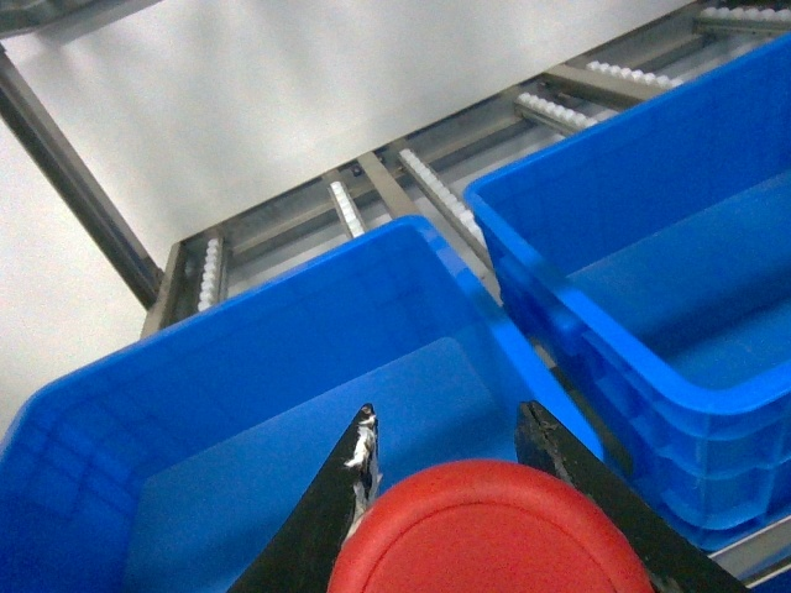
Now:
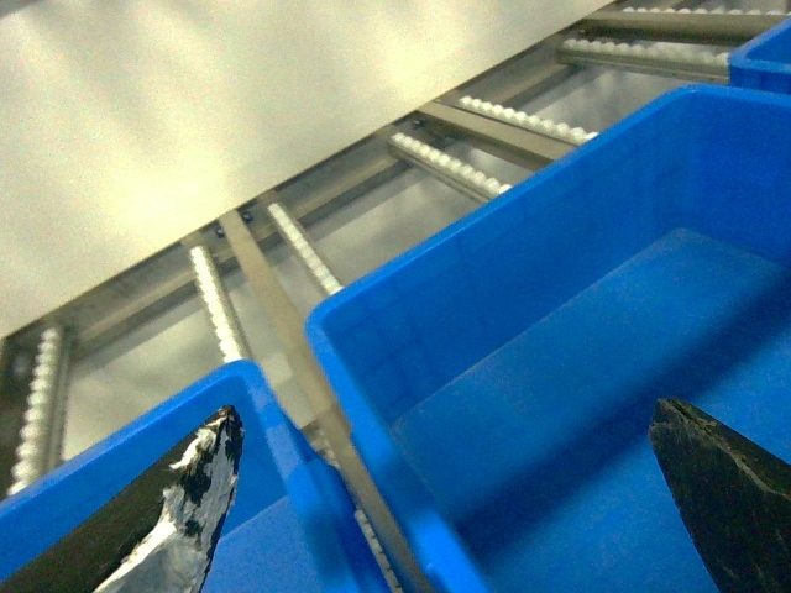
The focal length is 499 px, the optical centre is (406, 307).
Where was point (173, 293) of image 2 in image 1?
[313, 220]
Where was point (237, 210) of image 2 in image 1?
[374, 152]
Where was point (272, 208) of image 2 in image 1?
[404, 153]
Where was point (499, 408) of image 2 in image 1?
[612, 296]
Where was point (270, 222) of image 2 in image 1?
[401, 165]
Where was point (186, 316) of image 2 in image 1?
[323, 242]
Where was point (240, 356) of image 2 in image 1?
hidden
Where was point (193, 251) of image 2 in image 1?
[333, 184]
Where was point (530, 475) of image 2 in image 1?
hidden
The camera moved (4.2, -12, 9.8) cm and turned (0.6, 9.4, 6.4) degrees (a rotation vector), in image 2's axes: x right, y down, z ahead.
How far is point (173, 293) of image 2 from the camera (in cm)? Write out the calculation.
In image 1: (313, 220)
Lens distortion: small
With the camera's turn undone = (313, 220) rotated by (-0.6, -9.4, -6.4) degrees = (216, 237)
Parallax in y = 237 - 293 = -56 px
Pixels from centre = 237 - 307 = -70 px
Depth = (focal length * move down - pixels from centre * move ahead) / parallax = (499 * (-12) - (-70) * 9.8) / (-56) = (-5988 - (-686)) / (-56) = -5302 / (-56) = 94.7 cm
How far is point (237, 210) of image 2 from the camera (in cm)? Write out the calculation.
In image 1: (374, 152)
Lens distortion: small
With the camera's turn undone = (374, 152) rotated by (-0.6, -9.4, -6.4) degrees = (273, 163)
Parallax in y = 163 - 210 = -47 px
Pixels from centre = 163 - 307 = -144 px
Depth = (focal length * move down - pixels from centre * move ahead) / parallax = (499 * (-12) - (-144) * 9.8) / (-47) = (-5988 - (-1411.2)) / (-47) = -4576.8 / (-47) = 97.4 cm
